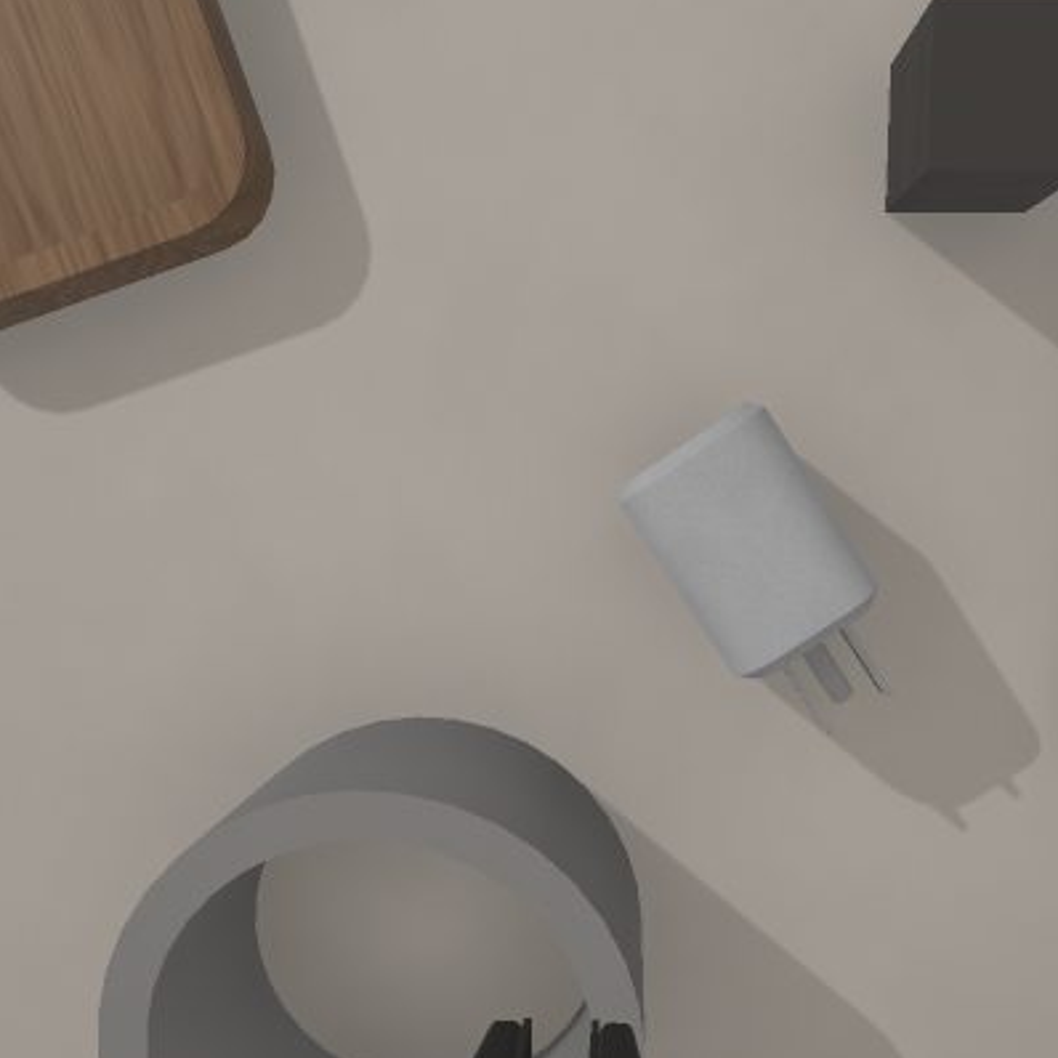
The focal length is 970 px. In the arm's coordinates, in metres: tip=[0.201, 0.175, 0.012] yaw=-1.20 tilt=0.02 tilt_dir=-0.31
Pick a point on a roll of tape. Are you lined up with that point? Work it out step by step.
Roll of tape: pixel (232, 1043)
Where the gripper would land: (575, 937)
Error right in the picture ~ -0.070 m
Error up in the picture ~ -0.036 m
Picture right, in the arm's axes = (cos(yaw), sin(yaw)) = (cos(-1.20), sin(-1.20)) = (0.362, -0.932)
Picture up, in the arm's axes = (-sin(yaw), cos(yaw)) = (0.932, 0.362)
Move = error right * picture right + error up * picture up = -0.070 * (0.362, -0.932) + (-0.036) * (0.932, 0.362) = (-0.059, 0.052) m
New position = tip + move = (0.201, 0.175) + (-0.059, 0.052) = (0.142, 0.227) m
Distance to move = sqrt((-0.059)**2 + 0.052**2) = 0.079 m
Lined up (within 0.02 m)? 0.079 >= 0.02, so no
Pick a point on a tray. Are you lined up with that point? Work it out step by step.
Tray: pixel (46, 91)
Where the gripper would land: (575, 937)
Error right in the picture ~ -0.104 m
Error up in the picture ~ 0.149 m
Picture right, in the arm's axes = (cos(yaw), sin(yaw)) = (cos(-1.20), sin(-1.20)) = (0.362, -0.932)
Picture up, in the arm's axes = (-sin(yaw), cos(yaw)) = (0.932, 0.362)
Move = error right * picture right + error up * picture up = -0.104 * (0.362, -0.932) + 0.149 * (0.932, 0.362) = (0.101, 0.151) m
New position = tip + move = (0.201, 0.175) + (0.101, 0.151) = (0.302, 0.326) m
Distance to move = sqrt(0.101**2 + 0.151**2) = 0.182 m
Lined up (within 0.02 m)? 0.182 >= 0.02, so no
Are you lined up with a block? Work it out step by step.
Block: pixel (992, 102)
Where the gripper would land: (575, 937)
Error right in the picture ~ 0.069 m
Error up in the picture ~ 0.137 m
Picture right, in the arm's axes = (cos(yaw), sin(yaw)) = (cos(-1.20), sin(-1.20)) = (0.362, -0.932)
Picture up, in the arm's axes = (-sin(yaw), cos(yaw)) = (0.932, 0.362)
Move = error right * picture right + error up * picture up = 0.069 * (0.362, -0.932) + 0.137 * (0.932, 0.362) = (0.153, -0.015) m
New position = tip + move = (0.201, 0.175) + (0.153, -0.015) = (0.354, 0.160) m
Distance to move = sqrt(0.153**2 + (-0.015)**2) = 0.154 m
Lined up (within 0.02 m)? 0.154 >= 0.02, so no
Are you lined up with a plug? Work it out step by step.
Plug: pixel (756, 551)
Where the gripper would land: (575, 937)
Error right in the picture ~ 0.031 m
Error up in the picture ~ 0.062 m
Picture right, in the arm's axes = (cos(yaw), sin(yaw)) = (cos(-1.20), sin(-1.20)) = (0.362, -0.932)
Picture up, in the arm's axes = (-sin(yaw), cos(yaw)) = (0.932, 0.362)
Move = error right * picture right + error up * picture up = 0.031 * (0.362, -0.932) + 0.062 * (0.932, 0.362) = (0.069, -0.006) m
New position = tip + move = (0.201, 0.175) + (0.069, -0.006) = (0.270, 0.169) m
Distance to move = sqrt(0.069**2 + (-0.006)**2) = 0.069 m
Lined up (within 0.02 m)? 0.069 >= 0.02, so no
